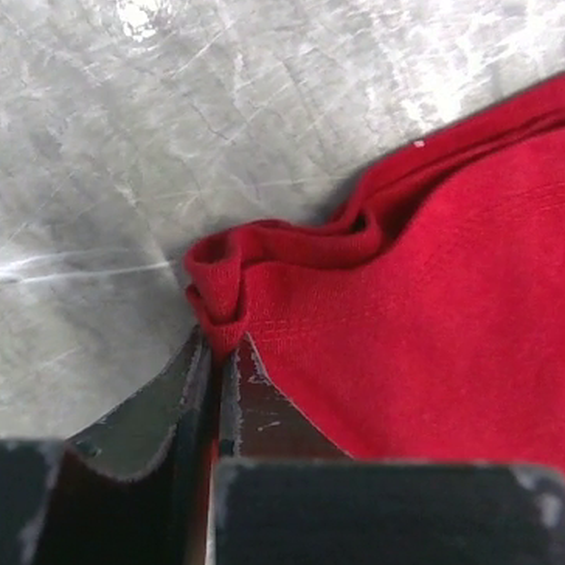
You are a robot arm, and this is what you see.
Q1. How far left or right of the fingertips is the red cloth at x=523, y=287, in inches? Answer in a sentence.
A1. In the left-right direction, the red cloth at x=523, y=287 is displaced from the claw by 3.6 in to the right.

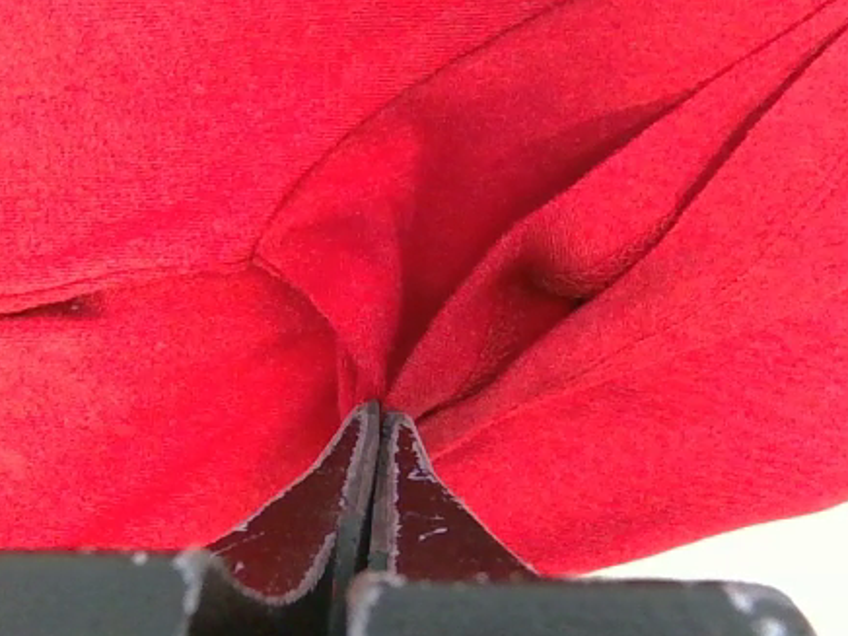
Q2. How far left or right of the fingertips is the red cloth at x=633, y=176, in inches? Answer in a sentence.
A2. In the left-right direction, the red cloth at x=633, y=176 is displaced from the claw by 1.9 in to the right.

